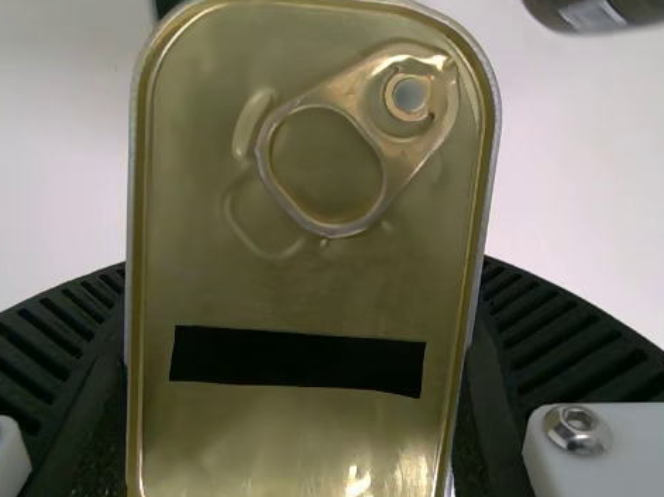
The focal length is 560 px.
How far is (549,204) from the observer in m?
0.289

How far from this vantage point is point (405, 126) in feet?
0.268

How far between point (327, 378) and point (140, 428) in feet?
0.102

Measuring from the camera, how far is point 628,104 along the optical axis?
0.936ft

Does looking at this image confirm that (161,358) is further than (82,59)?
No

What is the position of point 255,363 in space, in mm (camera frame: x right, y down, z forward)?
(-12, 18, 88)

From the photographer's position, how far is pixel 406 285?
8.6cm

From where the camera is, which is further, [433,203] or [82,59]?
[82,59]

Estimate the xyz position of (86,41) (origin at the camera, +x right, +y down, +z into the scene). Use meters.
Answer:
(-0.106, -0.090, 0.237)

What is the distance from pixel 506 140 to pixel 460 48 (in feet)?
0.693

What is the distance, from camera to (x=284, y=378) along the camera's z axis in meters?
0.089

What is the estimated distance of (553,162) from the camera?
11.19 inches

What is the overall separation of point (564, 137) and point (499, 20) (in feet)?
0.226

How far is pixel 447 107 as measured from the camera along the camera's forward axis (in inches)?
3.20

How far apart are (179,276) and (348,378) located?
0.031 m

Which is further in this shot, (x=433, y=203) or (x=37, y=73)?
(x=37, y=73)

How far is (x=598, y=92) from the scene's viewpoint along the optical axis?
0.281 metres

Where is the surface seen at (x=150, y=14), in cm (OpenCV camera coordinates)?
(-8.0, -10.2, 23.9)

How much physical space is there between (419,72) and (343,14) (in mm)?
14

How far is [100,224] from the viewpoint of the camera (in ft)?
0.829

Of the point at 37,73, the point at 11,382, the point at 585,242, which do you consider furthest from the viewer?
the point at 585,242

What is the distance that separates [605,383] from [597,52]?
25.4 centimetres

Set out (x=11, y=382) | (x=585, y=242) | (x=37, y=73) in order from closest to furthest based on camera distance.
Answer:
(x=11, y=382) → (x=37, y=73) → (x=585, y=242)
